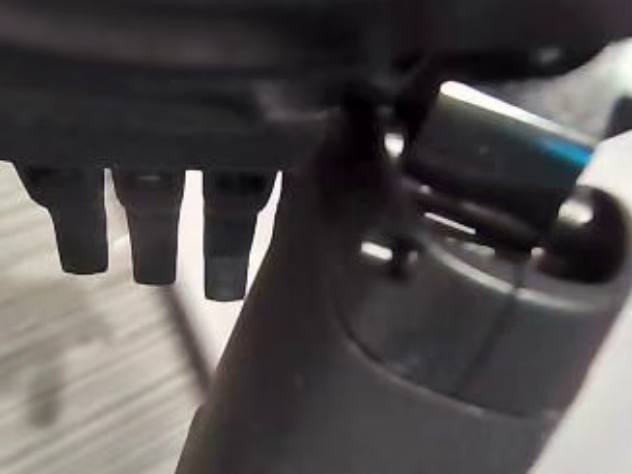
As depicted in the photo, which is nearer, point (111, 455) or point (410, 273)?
point (410, 273)

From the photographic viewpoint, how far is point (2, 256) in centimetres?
62.8

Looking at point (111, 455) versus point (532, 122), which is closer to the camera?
point (532, 122)

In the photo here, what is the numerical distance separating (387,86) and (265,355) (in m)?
0.030

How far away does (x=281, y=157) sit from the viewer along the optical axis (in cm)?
6.7

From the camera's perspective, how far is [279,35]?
0.169 feet

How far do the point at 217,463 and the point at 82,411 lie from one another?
0.662 metres

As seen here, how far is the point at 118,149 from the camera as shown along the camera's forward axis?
6.4 centimetres

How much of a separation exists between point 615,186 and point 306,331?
1.081 ft

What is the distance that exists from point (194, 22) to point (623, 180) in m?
0.340

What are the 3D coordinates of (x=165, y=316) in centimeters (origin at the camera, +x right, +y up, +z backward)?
(-19.7, -10.3, -73.1)

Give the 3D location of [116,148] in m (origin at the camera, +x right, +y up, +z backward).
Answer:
(-0.022, 0.010, -0.064)

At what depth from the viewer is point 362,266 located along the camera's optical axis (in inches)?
2.19

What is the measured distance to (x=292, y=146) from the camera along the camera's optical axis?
6.5cm

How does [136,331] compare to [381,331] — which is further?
[136,331]

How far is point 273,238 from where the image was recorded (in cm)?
7.0

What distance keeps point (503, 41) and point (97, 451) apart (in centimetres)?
71.0

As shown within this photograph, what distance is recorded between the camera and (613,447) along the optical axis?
0.391 meters

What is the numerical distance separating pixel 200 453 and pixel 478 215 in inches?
1.74

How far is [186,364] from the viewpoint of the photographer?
0.735 m

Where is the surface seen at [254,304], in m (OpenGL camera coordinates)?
(-0.008, -0.008, -0.069)
